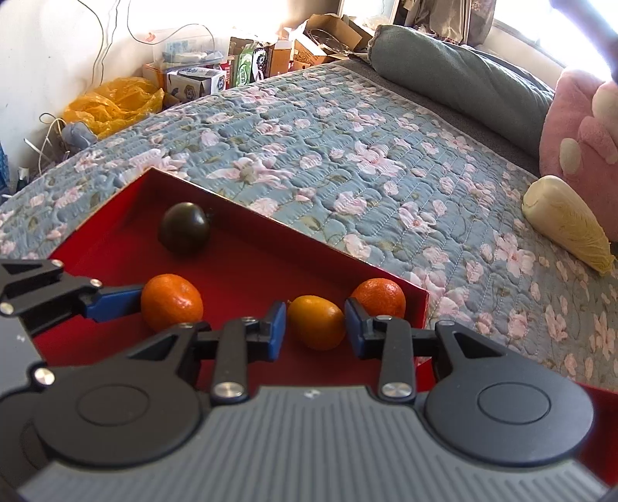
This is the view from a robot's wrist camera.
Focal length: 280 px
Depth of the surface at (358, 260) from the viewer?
18.5cm

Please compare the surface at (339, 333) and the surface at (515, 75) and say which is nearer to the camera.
the surface at (339, 333)

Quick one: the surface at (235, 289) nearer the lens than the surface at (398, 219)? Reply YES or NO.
YES

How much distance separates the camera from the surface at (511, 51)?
137.4cm

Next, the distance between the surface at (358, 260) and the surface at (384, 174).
16.5cm

